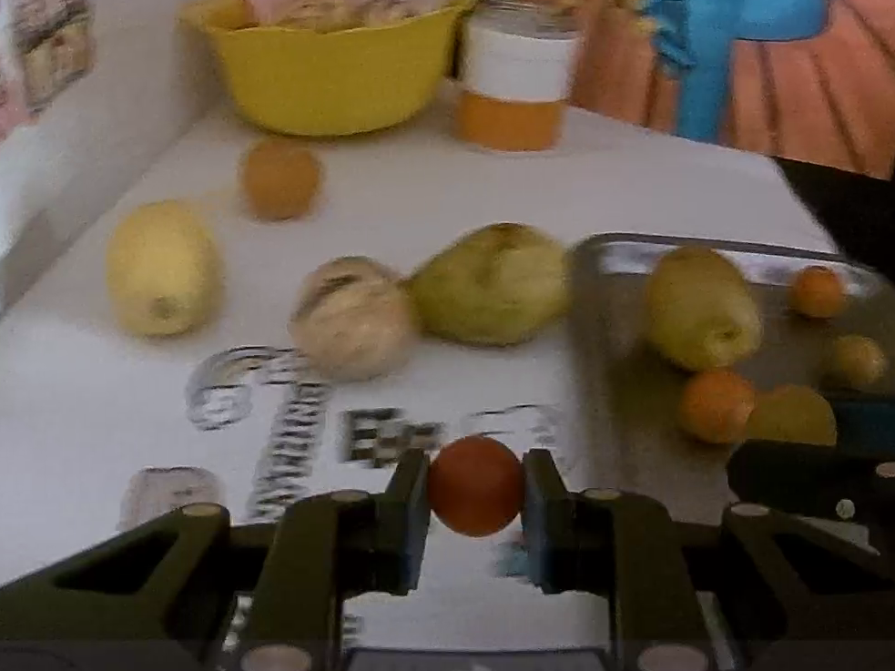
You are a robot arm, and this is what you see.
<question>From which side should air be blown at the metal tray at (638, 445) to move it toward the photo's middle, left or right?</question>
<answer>right</answer>
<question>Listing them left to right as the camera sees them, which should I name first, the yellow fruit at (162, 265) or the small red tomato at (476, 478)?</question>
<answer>the yellow fruit</answer>
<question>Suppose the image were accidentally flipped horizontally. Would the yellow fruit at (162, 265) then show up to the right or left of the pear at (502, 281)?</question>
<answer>right</answer>
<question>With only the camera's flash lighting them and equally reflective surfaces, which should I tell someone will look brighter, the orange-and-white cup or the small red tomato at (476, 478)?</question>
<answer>the small red tomato</answer>
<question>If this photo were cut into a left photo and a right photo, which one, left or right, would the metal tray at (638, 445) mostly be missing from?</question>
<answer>left</answer>
